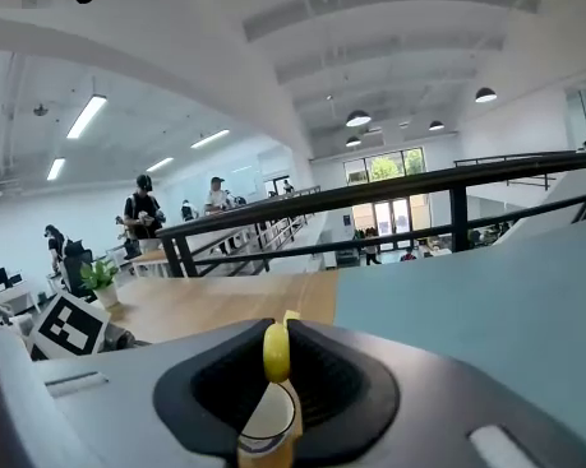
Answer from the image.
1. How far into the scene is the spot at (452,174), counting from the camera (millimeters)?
I'd say 608 mm.
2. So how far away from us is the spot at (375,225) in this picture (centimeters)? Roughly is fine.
It's roughly 793 cm from the lens.
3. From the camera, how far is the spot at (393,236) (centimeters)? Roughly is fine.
About 77 cm.
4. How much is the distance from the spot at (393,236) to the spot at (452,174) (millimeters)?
Just about 340 mm.
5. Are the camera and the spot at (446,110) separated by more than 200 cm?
Yes
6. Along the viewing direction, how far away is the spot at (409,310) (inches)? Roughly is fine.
Close to 15 in.
